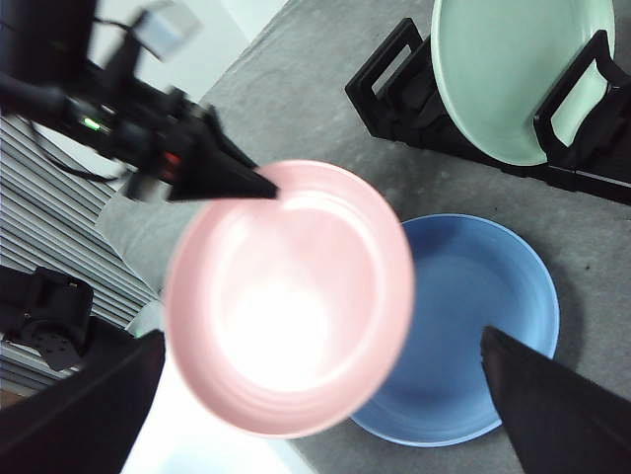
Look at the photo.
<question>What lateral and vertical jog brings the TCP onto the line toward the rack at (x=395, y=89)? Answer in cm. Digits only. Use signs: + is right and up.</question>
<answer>[7.9, 4.5]</answer>
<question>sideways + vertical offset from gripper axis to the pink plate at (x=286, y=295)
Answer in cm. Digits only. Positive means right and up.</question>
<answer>[-2.9, -9.2]</answer>
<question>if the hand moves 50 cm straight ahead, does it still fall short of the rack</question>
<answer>no</answer>
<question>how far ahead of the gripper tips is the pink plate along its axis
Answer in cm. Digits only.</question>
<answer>19.3</answer>
